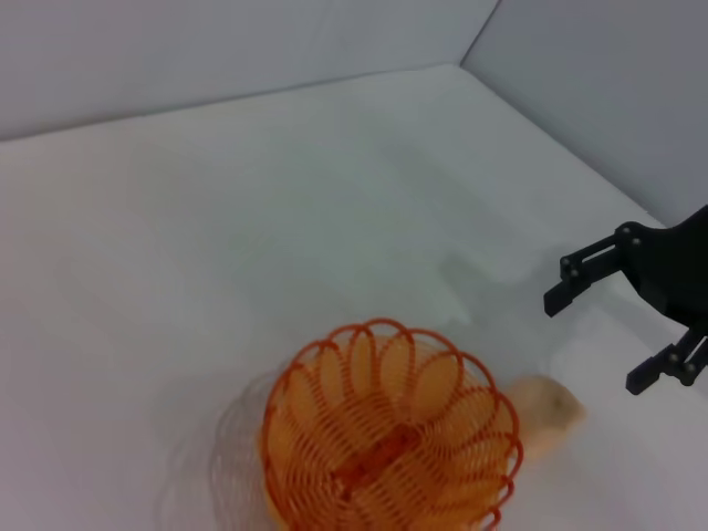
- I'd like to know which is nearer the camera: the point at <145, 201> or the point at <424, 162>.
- the point at <145, 201>
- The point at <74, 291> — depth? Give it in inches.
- about 15.6 in
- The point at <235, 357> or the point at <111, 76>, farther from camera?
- the point at <111, 76>
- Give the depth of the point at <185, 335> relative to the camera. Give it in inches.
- about 16.1 in
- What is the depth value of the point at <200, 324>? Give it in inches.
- about 16.6 in
